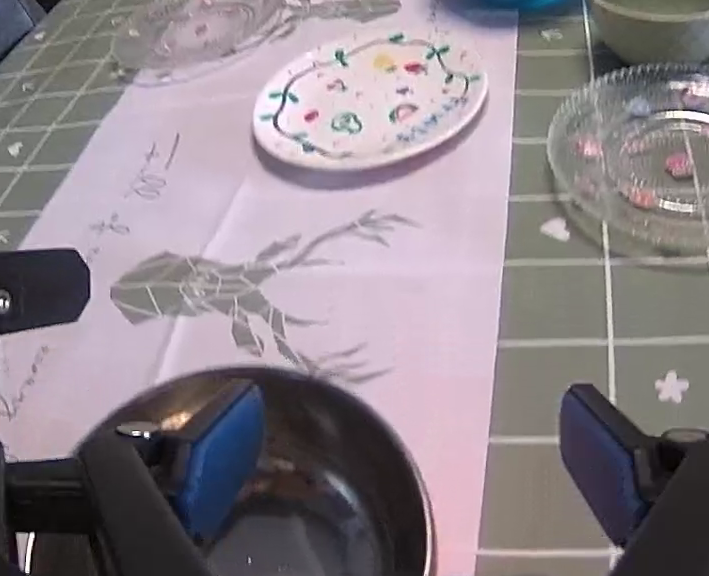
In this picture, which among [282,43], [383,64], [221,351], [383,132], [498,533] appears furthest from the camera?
[282,43]

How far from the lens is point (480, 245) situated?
36.0cm

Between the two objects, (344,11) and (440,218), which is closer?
(440,218)

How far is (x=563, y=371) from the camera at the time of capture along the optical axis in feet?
0.988

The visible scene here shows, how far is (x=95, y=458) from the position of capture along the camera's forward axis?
8.9cm

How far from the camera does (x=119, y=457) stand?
0.292ft

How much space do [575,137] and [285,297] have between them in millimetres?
177

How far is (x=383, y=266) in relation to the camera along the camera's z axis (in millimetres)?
363

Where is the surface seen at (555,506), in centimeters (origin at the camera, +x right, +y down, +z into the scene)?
(7.3, 8.2, 26.2)

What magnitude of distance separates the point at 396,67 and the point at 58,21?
1.354ft

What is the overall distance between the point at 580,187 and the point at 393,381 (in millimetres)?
142

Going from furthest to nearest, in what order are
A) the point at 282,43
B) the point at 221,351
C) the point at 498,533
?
1. the point at 282,43
2. the point at 221,351
3. the point at 498,533

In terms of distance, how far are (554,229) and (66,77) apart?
1.459 ft

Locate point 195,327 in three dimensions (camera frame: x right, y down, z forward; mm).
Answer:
(-78, 20, 363)

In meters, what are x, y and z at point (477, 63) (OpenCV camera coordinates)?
(0.075, -0.139, 0.446)

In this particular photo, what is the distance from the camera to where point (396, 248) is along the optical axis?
1.214 feet

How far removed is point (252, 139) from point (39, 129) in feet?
0.657

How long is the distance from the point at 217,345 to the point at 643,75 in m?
0.283

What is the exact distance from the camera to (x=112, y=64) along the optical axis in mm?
586

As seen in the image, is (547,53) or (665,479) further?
(547,53)

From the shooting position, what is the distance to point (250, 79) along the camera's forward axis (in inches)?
20.26

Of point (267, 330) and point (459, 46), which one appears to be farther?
point (459, 46)

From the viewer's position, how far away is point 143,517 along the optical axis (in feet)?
0.249
